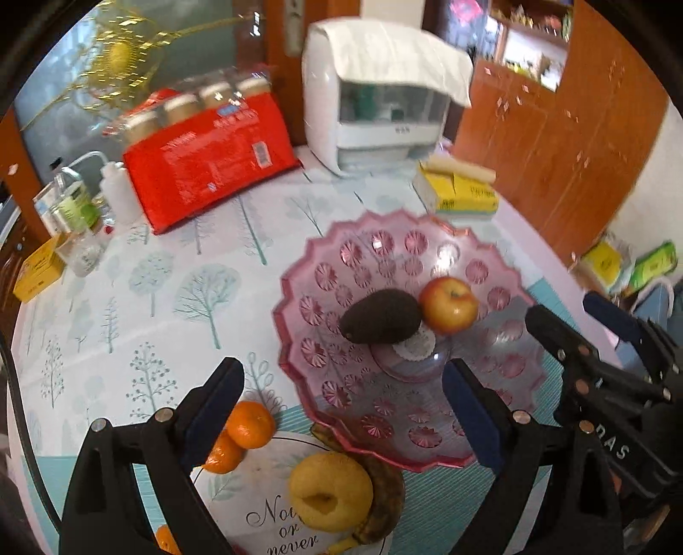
Estimate the distance from the camera to the yellow tissue box at (460, 191). -> about 37.4 cm
Quick one: depth of the white printed plate at (239, 503)? -> about 17.4 cm
So how much further back is the white cloth-covered appliance at (375, 111) than point (352, 447), then? -> about 20.3 cm
Taking depth into account, what's the distance between the yellow fruit at (328, 491) and the dark avocado at (380, 316)? -> about 15.9 cm
Tell me the distance between point (223, 352) and the browned banana at (386, 500). -> about 22.1 cm
Tell me by how much the dark avocado at (380, 316) is farther from the camera than the browned banana at (386, 500). -> about 7.6 cm
Depth reading at the yellow fruit at (328, 491)? -> about 14.8 cm
